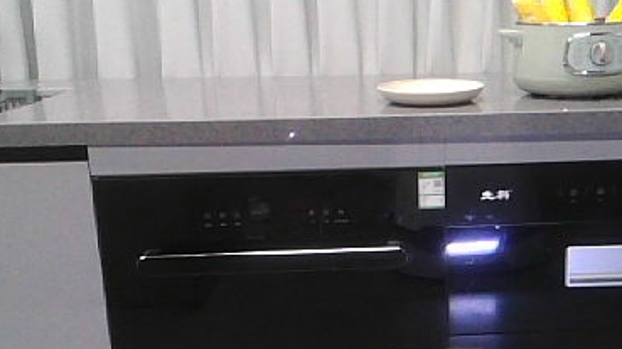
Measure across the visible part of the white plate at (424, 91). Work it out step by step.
Real size ≈ 17.6 cm
Opposite edges: (380, 91), (479, 91)
Size in pixels = 479 - 380 = 99 px
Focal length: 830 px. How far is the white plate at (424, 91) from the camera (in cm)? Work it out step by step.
Depth = focal length × real size / size in pixels = 830 × 17.6 / 99 = 147.6 cm
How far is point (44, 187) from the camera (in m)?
1.360
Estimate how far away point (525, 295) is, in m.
1.475
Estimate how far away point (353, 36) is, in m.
1.967
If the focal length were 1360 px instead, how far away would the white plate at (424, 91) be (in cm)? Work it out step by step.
Depth = focal length × real size / size in pixels = 1360 × 17.6 / 99 = 241.8 cm
